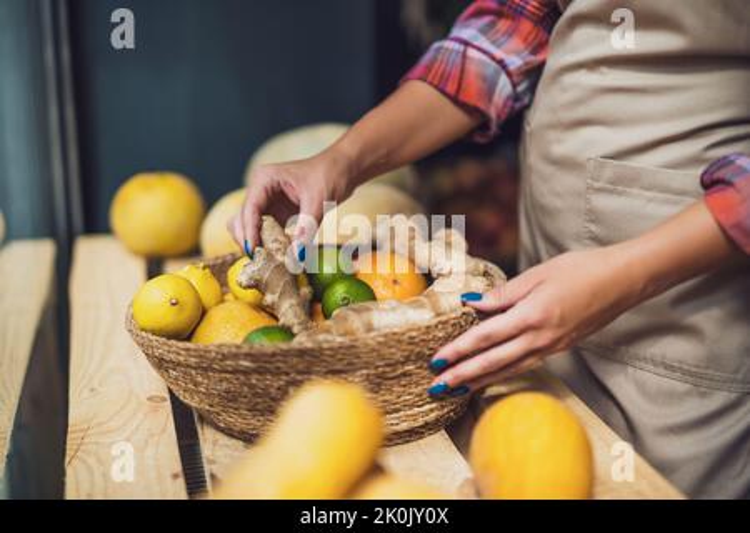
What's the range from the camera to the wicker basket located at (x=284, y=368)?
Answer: 1.16 m.
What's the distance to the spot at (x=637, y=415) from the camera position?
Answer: 1.47 m.
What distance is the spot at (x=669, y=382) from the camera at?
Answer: 1.46 m.
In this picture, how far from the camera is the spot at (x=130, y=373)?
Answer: 1.47 m.
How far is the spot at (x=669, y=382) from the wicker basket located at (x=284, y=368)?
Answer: 0.50 m.
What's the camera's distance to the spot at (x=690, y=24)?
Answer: 1.37 m.
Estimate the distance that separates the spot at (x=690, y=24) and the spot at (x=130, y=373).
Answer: 0.70 m.
